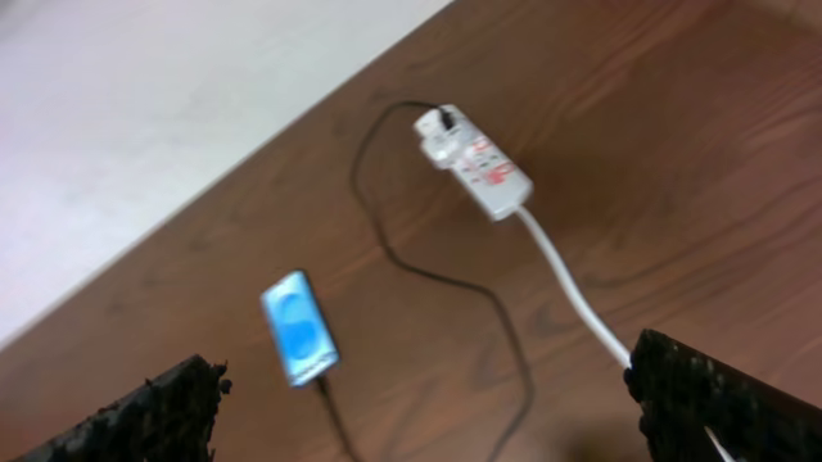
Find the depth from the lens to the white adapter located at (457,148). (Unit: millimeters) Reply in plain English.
I'd say 565 mm.
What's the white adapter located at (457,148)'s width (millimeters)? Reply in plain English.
I'd estimate 69 mm.
